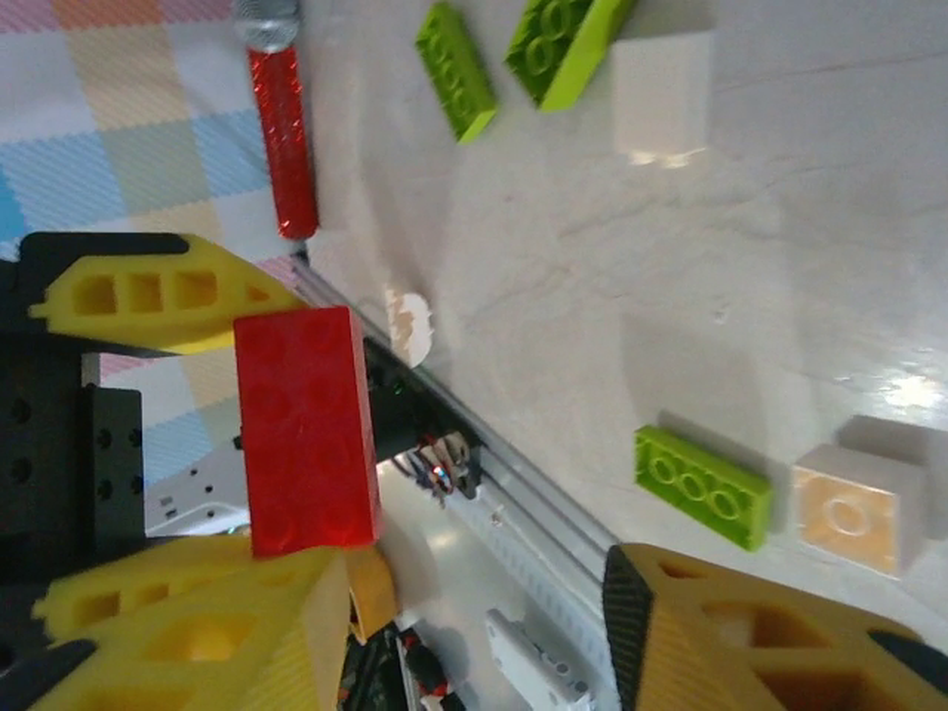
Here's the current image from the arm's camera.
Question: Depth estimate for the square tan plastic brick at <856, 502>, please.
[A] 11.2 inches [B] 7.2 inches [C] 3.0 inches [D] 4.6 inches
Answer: [B] 7.2 inches

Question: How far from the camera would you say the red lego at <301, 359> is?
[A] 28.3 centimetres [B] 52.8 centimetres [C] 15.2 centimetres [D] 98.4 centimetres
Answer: [C] 15.2 centimetres

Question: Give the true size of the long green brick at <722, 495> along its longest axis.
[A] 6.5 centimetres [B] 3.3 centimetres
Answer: [A] 6.5 centimetres

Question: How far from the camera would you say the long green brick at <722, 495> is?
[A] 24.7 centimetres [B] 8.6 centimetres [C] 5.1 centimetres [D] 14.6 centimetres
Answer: [A] 24.7 centimetres

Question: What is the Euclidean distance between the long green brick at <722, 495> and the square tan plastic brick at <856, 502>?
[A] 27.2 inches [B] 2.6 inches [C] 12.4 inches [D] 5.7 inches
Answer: [B] 2.6 inches

